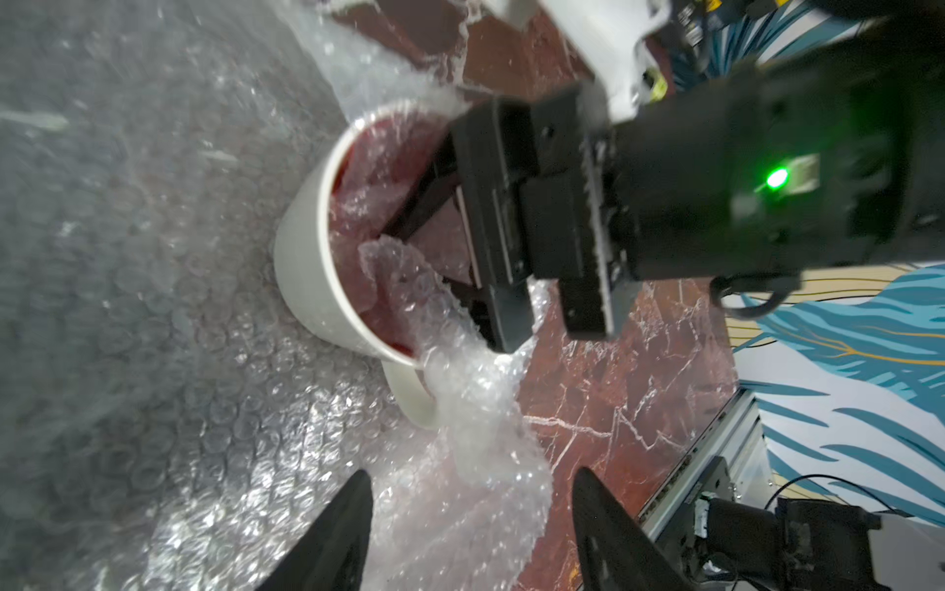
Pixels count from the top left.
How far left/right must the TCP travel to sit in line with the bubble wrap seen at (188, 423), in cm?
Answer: Left by 11.1 centimeters
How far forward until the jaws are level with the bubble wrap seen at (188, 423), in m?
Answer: 0.032 meters
